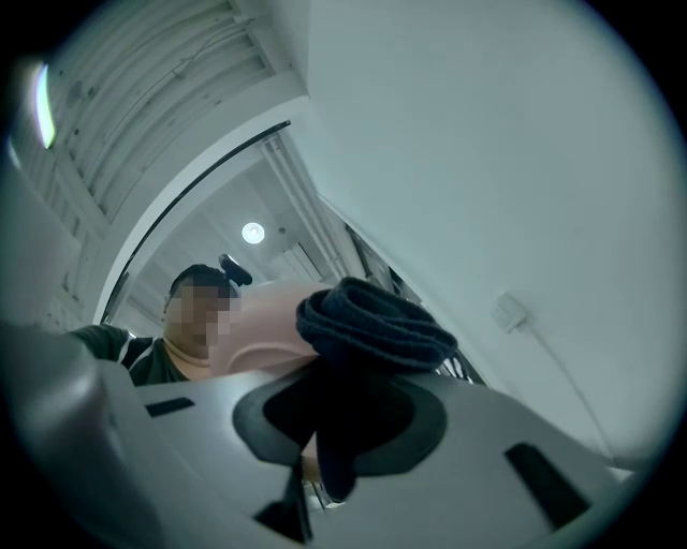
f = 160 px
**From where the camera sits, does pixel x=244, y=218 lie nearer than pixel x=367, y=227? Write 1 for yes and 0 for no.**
0

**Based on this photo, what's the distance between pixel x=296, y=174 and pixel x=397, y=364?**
approximately 3464 mm

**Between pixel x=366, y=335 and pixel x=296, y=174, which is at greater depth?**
pixel x=296, y=174

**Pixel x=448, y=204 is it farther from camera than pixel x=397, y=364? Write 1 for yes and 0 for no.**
1

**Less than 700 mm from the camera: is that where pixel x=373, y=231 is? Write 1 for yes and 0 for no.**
0

